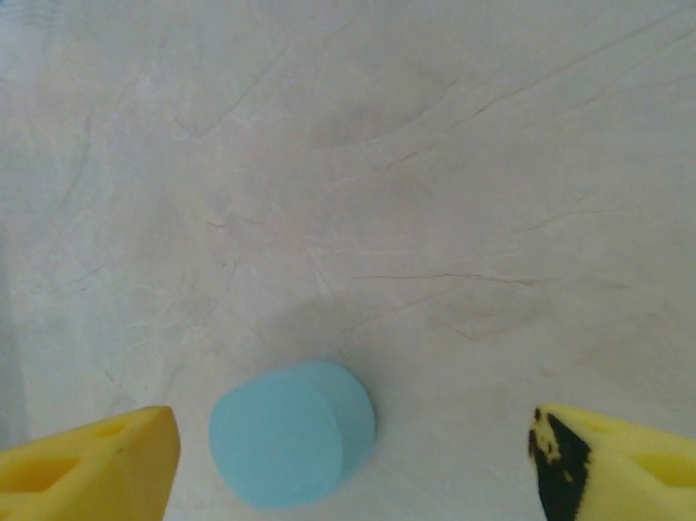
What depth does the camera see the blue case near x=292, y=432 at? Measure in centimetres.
13.0
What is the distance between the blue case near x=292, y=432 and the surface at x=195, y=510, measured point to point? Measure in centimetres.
10.8
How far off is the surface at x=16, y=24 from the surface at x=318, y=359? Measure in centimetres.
30.4
